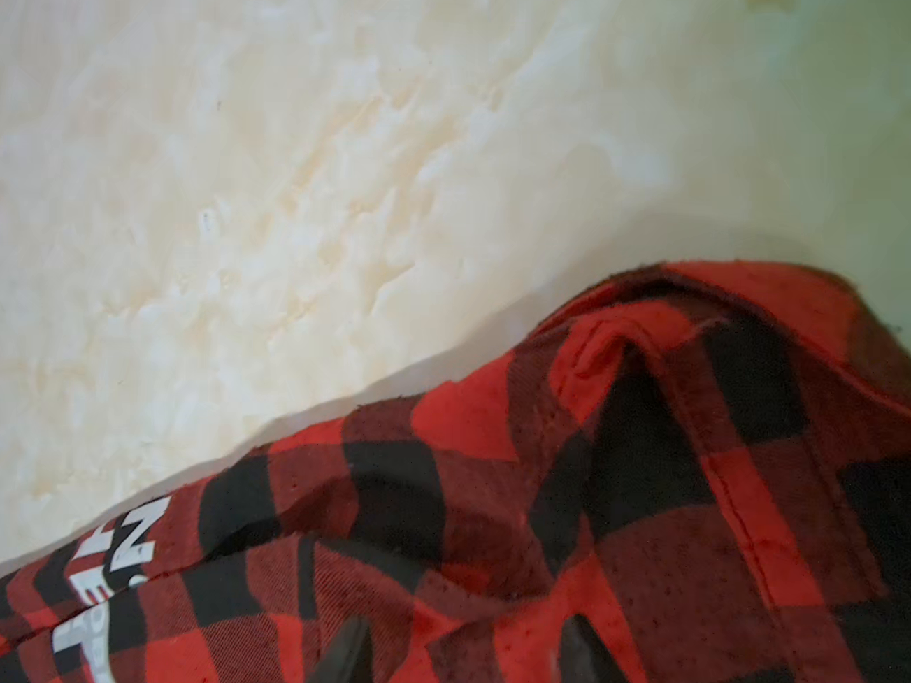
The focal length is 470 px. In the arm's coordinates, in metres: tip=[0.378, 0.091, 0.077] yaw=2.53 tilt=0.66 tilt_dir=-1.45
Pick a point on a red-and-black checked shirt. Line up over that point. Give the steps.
Red-and-black checked shirt: at (705, 471)
Where the gripper would land: (529, 561)
Gap right in the image: about 0.045 m
Gap up in the image: about 0.027 m
Image right, in the arm's axes = (cos(yaw), sin(yaw)) = (cos(2.53), sin(2.53)) = (-0.819, 0.574)
Image up, in the arm's axes = (-sin(yaw), cos(yaw)) = (-0.574, -0.819)
Move = gap right * image right + gap up * image up = 0.045 * (-0.819, 0.574) + 0.027 * (-0.574, -0.819) = (-0.052, 0.004) m
Goal = tip + move = (0.378, 0.091) + (-0.052, 0.004) = (0.326, 0.095) m
Distance to move = sqrt((-0.052)^2 + 0.004^2) = 0.052 m
Lined up to begin with (within 0.02 m)? 0.052 >= 0.02, so no
